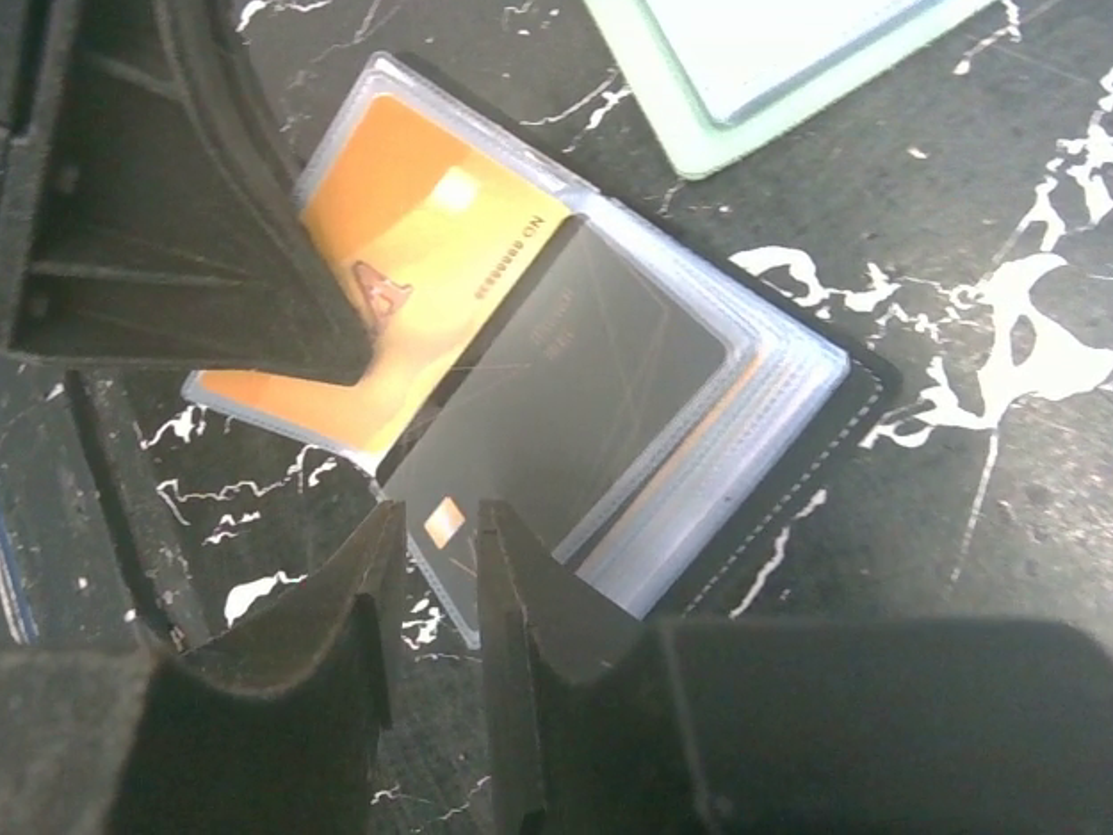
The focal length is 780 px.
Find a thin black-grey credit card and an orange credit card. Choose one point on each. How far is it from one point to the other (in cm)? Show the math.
Thin black-grey credit card: at (597, 355), depth ≈ 16.9 cm
Orange credit card: at (430, 225), depth ≈ 17.3 cm
Gap in the image plane ≈ 4.7 cm
Depth gap = 17.3 − 16.9 = 0.4 cm
Straight-line distance = √(gap in the image plane² + depth gap²) = √(4.7² + 0.4²) = 4.7 cm
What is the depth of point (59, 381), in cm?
30.6
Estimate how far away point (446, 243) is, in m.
0.18
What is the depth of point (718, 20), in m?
0.16
